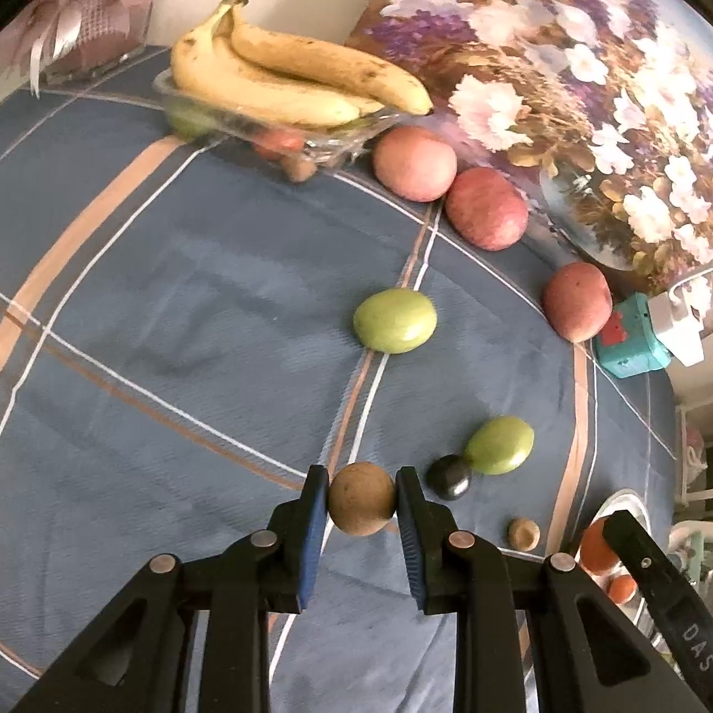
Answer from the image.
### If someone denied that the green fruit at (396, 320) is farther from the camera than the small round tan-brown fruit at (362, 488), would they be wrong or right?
wrong

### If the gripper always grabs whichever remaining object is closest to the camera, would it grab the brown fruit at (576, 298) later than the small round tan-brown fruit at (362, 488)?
yes

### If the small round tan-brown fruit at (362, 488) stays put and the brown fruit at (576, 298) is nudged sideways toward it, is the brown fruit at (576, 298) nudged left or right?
left

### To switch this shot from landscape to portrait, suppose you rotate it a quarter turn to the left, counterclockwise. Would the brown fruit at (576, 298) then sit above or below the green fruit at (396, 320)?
above

